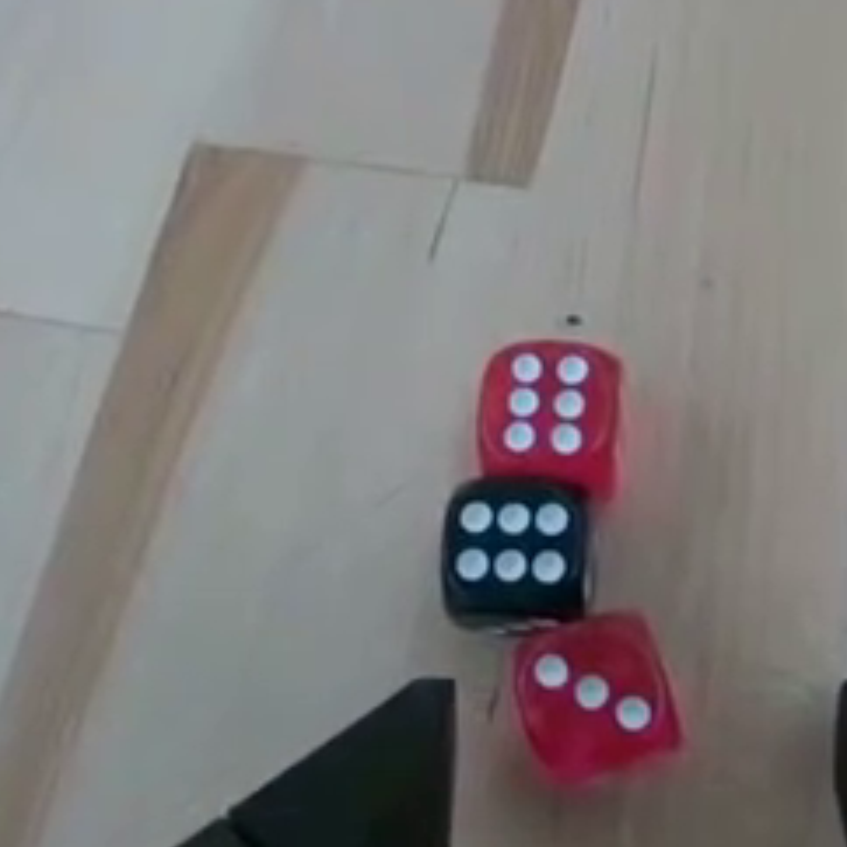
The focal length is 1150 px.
**In a per-half count of items, which half's total, left or right, does the red die at (x=596, y=712) add to?**
right

**Does the red die at (x=596, y=712) appear somewhere other than left of the photo's centre?**
yes

